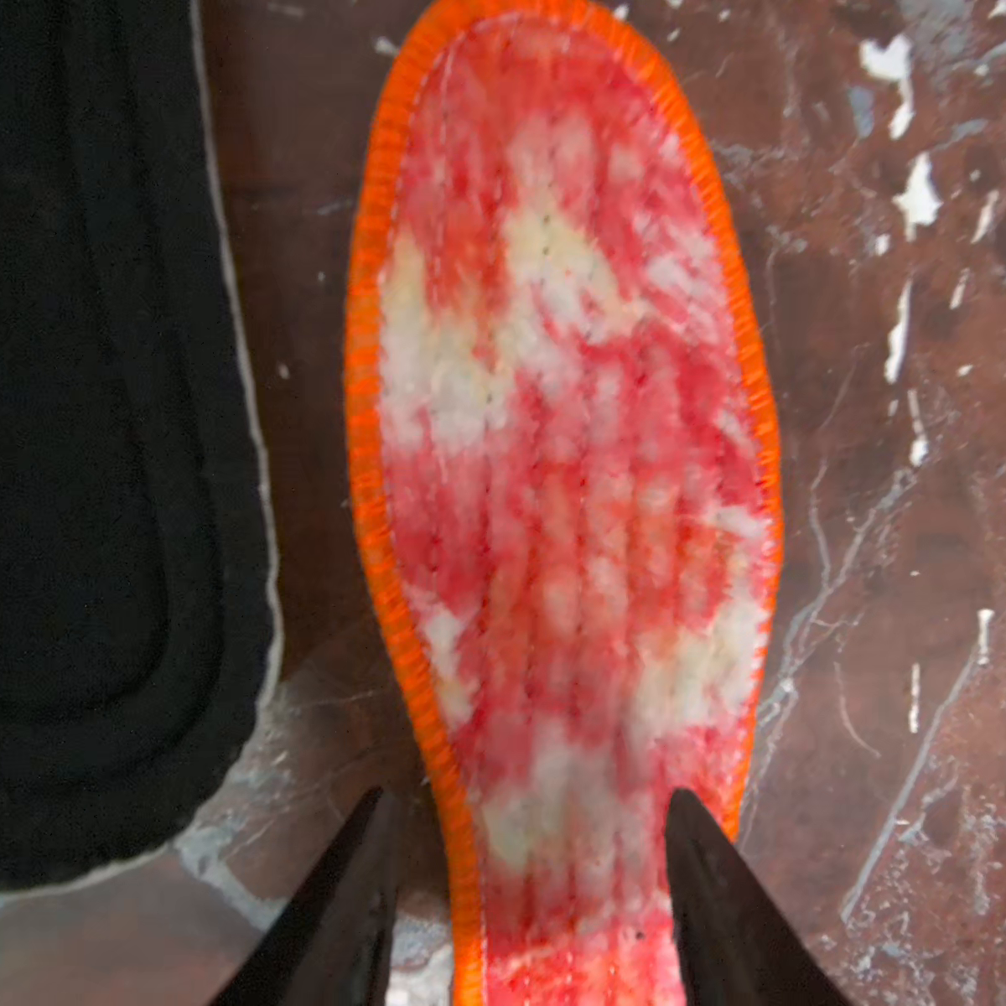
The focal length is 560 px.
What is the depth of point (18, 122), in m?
0.07
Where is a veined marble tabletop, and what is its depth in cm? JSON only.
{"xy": [954, 433], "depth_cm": 12.0}
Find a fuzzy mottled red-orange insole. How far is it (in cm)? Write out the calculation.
Location: (561, 433)
Endpoints: (354, 510), (779, 495)
Span in pixels = sqrt((779 - 354)^2 + (510 - 495)^2) = 425 px
True span: about 7.4 cm
Depth = focal length * true span / span in pixels = 560 * 7.4 / 425 = 9.8 cm
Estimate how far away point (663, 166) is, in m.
0.09
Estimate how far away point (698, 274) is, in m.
0.10
